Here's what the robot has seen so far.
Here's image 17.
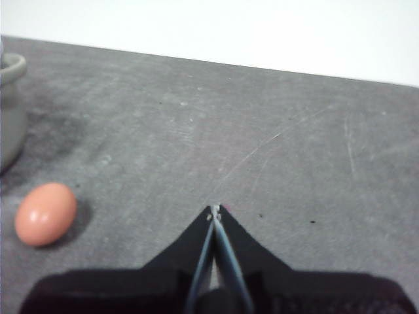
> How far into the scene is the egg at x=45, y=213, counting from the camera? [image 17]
238 millimeters.
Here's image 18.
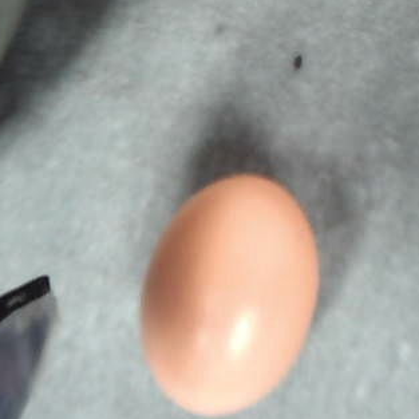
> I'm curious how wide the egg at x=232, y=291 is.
42 millimeters.
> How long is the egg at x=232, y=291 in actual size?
60 millimeters.
